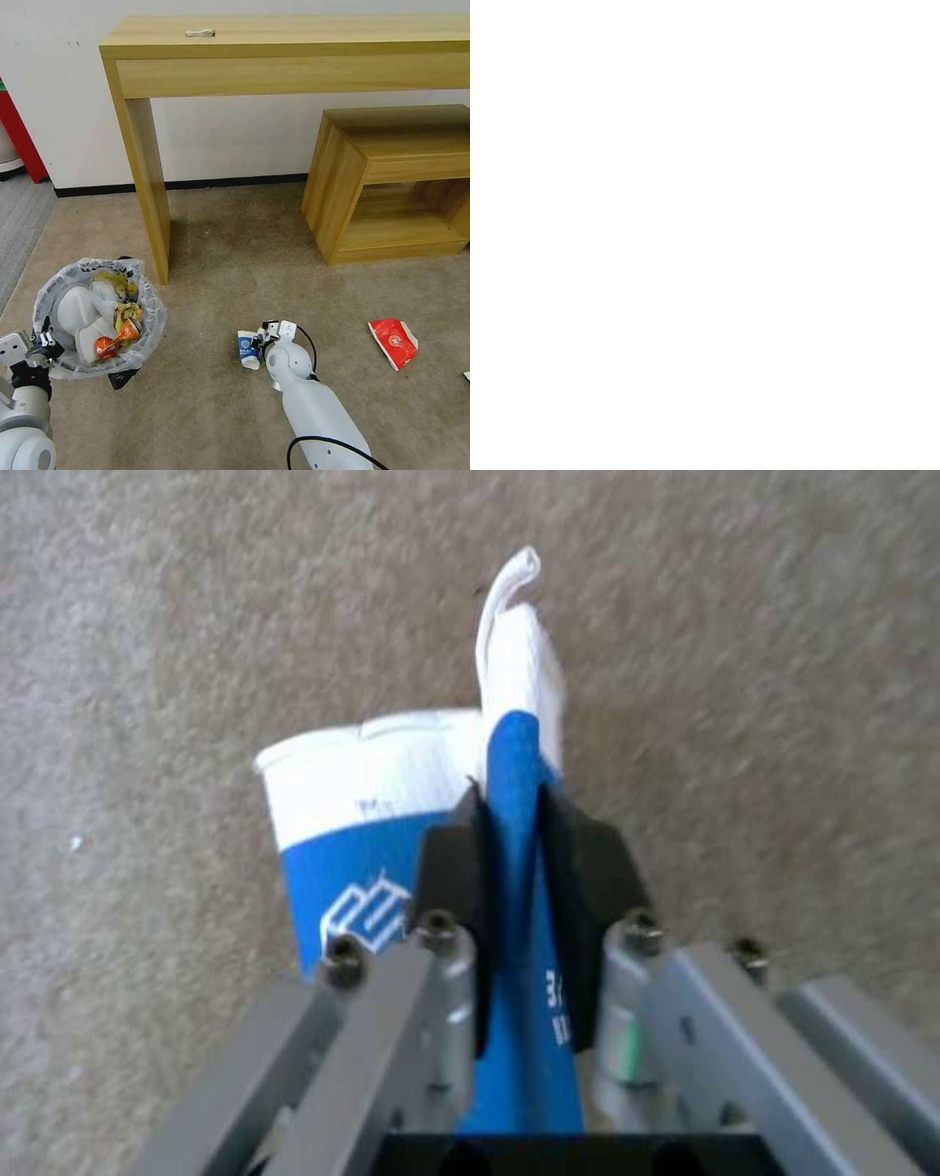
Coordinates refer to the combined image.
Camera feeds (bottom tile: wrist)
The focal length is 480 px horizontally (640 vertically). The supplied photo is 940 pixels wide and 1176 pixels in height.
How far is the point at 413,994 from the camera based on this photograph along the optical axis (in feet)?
0.227

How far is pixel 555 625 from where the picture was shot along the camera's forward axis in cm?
16.5

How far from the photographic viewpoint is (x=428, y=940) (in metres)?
0.082

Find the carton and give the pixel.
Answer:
(352,804)

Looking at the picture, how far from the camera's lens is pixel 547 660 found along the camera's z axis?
0.137 m

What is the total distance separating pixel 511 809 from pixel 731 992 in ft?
0.207

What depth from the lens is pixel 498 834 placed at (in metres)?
0.119

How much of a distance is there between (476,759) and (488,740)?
0.011 meters

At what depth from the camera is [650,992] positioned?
0.253ft

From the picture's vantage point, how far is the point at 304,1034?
0.224ft

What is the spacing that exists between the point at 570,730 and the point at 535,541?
0.054 meters

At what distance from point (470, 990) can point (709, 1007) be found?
37mm

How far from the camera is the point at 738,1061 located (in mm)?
60

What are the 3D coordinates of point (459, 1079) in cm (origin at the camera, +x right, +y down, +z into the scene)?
(-0.2, 3.5, 8.6)

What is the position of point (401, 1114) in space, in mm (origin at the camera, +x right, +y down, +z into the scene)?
(-10, 30, 64)

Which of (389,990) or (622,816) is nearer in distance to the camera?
(389,990)

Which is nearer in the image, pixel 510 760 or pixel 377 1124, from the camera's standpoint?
pixel 377 1124

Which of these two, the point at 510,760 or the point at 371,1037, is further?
the point at 510,760
